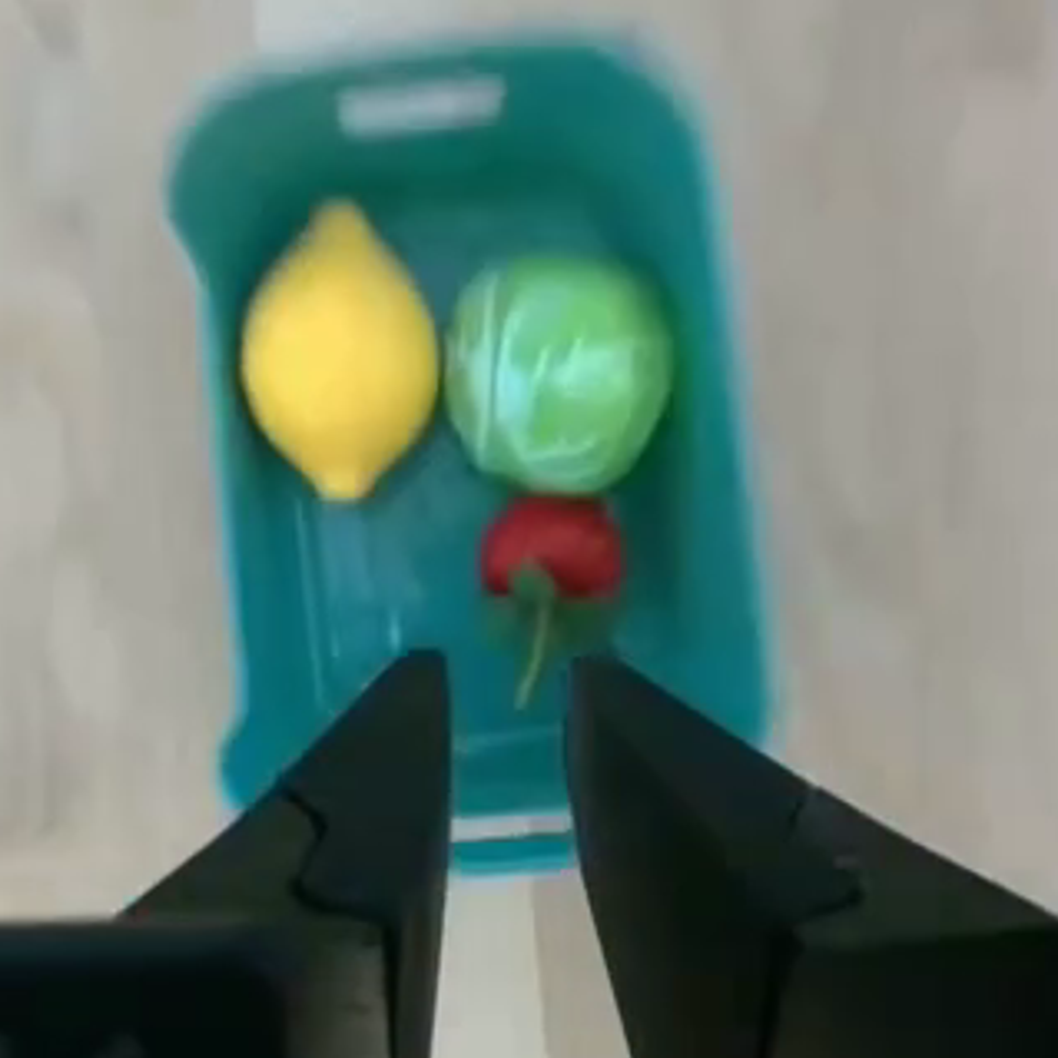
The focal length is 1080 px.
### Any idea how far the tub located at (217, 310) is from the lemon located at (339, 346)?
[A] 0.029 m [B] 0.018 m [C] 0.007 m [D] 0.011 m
A

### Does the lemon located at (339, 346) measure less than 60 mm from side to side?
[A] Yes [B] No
A

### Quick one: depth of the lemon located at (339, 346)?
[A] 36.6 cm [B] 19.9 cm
B

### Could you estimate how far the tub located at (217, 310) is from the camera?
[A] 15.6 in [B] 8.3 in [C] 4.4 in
B

